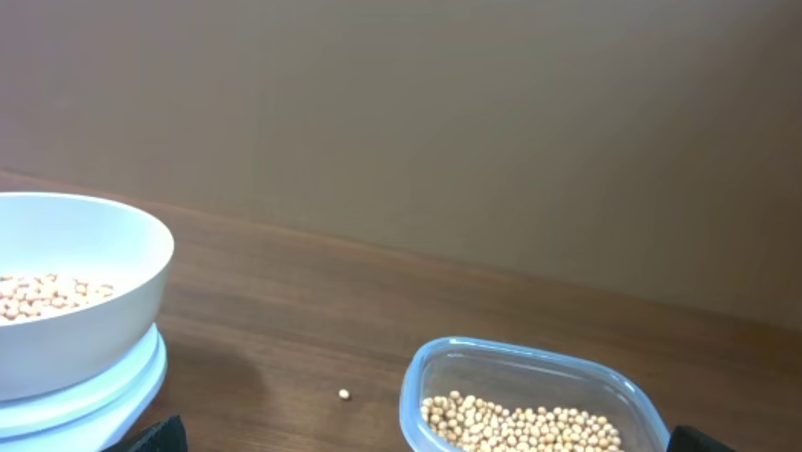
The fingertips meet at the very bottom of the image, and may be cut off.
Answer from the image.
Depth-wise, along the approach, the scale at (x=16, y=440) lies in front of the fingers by twelve centimetres.
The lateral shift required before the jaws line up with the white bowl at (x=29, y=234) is twenty-eight centimetres left.
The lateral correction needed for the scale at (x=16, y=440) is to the left.
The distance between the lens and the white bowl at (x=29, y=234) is thirty-four centimetres.
